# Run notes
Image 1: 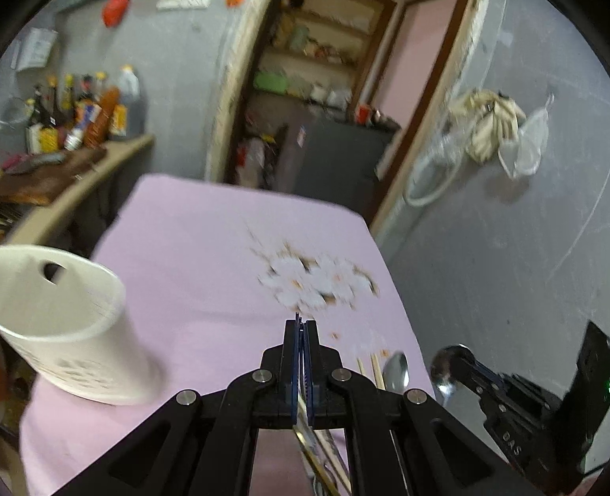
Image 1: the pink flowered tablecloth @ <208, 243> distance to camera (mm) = 347
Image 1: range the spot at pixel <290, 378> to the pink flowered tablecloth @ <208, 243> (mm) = 311
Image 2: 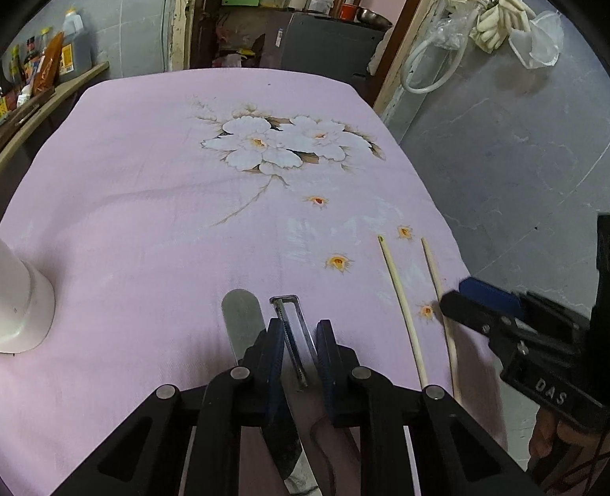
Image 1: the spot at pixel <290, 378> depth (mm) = 74
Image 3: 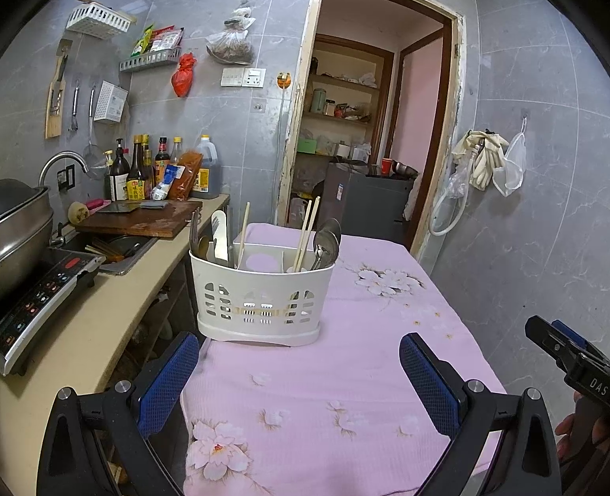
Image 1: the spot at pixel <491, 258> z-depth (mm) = 583
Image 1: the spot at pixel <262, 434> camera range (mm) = 171
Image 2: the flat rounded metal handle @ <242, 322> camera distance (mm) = 120
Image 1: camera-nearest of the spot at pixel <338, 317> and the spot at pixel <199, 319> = spot at pixel <199, 319>
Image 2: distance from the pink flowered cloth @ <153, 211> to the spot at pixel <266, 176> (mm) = 89
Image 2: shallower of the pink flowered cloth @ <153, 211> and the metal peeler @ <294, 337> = metal peeler
